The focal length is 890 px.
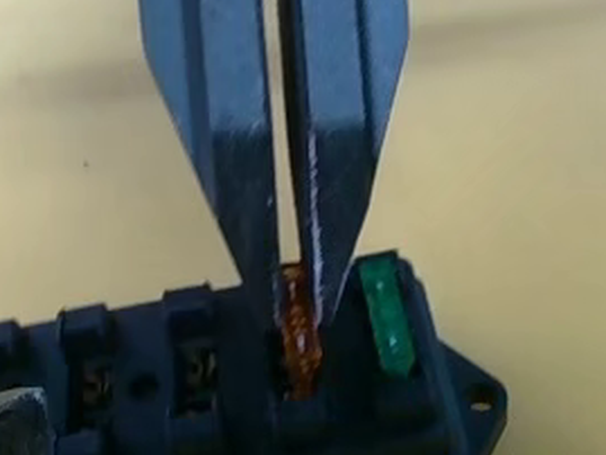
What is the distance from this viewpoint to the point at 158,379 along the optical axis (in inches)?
5.25

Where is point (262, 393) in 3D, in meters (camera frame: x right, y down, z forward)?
(-0.007, 0.024, 0.129)

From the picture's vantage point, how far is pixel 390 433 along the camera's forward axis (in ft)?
0.403

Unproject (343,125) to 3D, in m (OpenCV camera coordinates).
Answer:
(0.004, -0.013, 0.112)

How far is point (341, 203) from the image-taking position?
115mm

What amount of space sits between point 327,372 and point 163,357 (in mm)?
26

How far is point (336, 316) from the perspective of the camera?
0.435 feet

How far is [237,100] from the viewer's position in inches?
4.41

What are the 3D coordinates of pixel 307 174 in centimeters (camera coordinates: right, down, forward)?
(0.0, -0.7, 11.4)

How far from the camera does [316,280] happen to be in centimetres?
12.2

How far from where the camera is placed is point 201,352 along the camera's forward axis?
0.135 metres

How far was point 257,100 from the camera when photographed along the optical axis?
11.3 cm

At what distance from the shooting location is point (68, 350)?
13.8 cm
